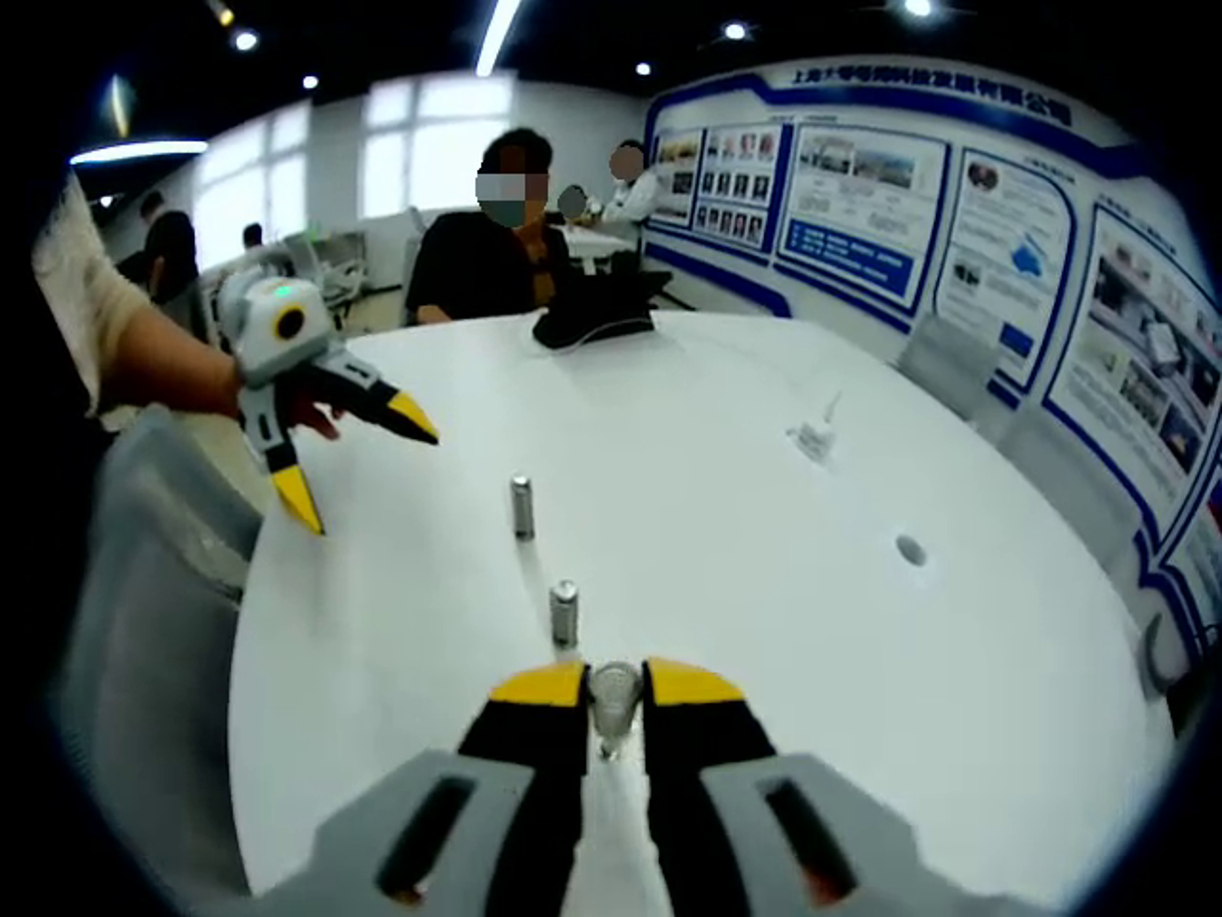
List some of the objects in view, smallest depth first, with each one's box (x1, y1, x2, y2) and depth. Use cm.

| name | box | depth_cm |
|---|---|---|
| blue white wall poster | [781, 124, 945, 311] | 159.9 |
| grey chair | [401, 206, 428, 327] | 236.4 |
| blue white wall poster | [693, 124, 783, 250] | 237.3 |
| blue white wall poster | [651, 130, 703, 227] | 302.5 |

